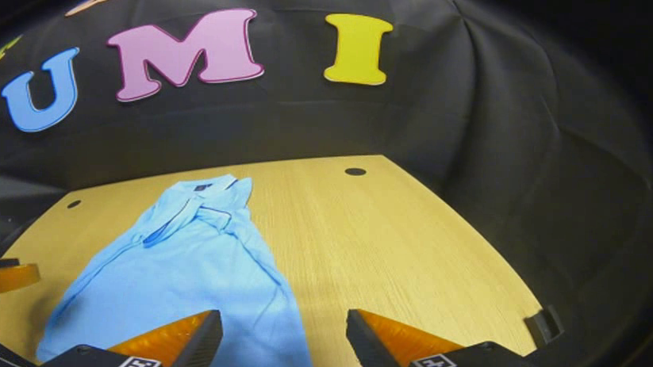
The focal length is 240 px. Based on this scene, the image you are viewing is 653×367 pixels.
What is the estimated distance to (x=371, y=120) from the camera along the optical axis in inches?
27.98

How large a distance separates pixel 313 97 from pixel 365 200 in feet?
1.146

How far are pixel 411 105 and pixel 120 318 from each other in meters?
0.889

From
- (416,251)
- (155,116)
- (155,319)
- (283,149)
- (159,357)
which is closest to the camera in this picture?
(159,357)

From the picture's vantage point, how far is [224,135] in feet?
2.093

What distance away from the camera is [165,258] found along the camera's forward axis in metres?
0.300

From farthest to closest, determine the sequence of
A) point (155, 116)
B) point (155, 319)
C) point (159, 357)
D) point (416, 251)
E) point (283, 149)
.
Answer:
point (283, 149) → point (155, 116) → point (416, 251) → point (155, 319) → point (159, 357)

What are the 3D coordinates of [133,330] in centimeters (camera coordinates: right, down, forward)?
(-22.9, 19.4, 16.0)

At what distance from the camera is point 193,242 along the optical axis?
13.49 inches

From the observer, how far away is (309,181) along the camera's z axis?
1.964ft

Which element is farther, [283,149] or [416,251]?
[283,149]

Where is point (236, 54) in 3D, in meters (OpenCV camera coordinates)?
(-0.190, -0.384, 0.474)

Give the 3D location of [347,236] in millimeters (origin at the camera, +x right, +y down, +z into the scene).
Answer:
(35, 98, 389)

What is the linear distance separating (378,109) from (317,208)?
1.406 ft

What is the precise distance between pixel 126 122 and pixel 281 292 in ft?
2.205

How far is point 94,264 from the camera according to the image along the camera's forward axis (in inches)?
9.60

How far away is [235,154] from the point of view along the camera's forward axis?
687 mm

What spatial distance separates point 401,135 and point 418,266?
21.88 inches

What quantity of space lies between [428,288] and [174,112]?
0.721 m

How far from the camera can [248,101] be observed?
1.930 feet

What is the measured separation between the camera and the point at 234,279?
0.277m

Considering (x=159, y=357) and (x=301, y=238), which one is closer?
(x=159, y=357)

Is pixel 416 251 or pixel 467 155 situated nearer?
pixel 416 251
